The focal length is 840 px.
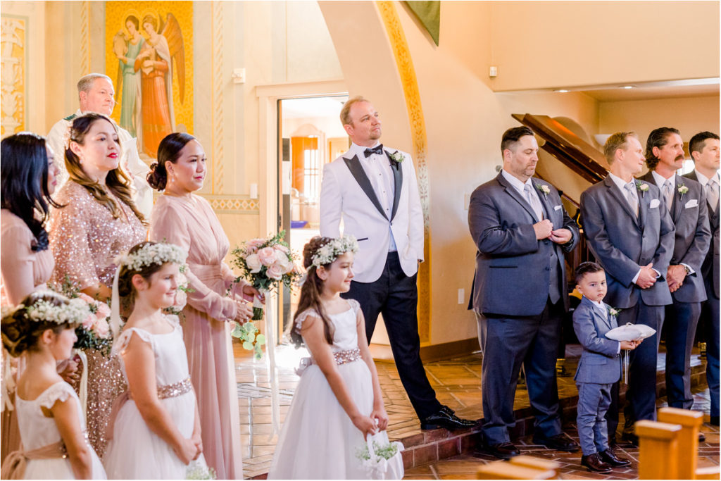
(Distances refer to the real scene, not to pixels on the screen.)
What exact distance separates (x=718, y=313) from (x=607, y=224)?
120 cm

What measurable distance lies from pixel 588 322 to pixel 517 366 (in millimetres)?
494

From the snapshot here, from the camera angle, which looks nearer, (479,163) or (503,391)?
(503,391)

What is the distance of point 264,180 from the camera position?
27.5ft

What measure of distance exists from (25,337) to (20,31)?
7.22m

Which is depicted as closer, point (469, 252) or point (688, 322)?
point (688, 322)

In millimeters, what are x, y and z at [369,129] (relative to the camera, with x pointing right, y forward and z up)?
(47, 4453, 590)

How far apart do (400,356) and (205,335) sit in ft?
4.55

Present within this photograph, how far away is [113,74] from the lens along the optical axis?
8.77 metres

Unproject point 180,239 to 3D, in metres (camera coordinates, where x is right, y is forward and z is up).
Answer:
(-0.71, 3.30, 0.01)

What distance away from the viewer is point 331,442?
3.43 m

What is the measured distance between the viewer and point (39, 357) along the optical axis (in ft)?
8.54

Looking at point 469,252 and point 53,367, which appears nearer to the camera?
point 53,367

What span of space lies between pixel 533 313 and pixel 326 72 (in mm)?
4223

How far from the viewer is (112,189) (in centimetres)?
328

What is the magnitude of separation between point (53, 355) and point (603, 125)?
8.92 m

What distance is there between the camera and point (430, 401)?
468 cm

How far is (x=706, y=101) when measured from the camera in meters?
9.67

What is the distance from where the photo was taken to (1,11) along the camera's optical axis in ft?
27.7

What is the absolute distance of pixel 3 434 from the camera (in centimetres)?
281

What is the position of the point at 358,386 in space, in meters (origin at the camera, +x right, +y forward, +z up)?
(-0.01, 3.52, -0.61)

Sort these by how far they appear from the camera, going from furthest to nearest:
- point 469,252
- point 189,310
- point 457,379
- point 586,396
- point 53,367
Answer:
point 469,252, point 457,379, point 586,396, point 189,310, point 53,367

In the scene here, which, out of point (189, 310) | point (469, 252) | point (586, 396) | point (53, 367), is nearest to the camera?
point (53, 367)
